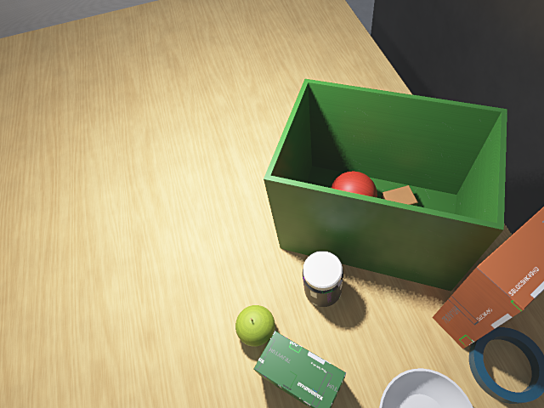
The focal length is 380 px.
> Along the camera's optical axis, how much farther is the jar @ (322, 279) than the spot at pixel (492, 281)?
approx. 15.0 cm
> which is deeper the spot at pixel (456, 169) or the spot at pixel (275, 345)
the spot at pixel (456, 169)
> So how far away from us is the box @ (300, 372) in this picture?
approx. 51.3 cm
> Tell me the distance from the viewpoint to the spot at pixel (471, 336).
approx. 52.2 cm
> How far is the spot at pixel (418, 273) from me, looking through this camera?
approx. 59.9 cm
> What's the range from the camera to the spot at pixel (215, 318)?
approx. 64.4 cm
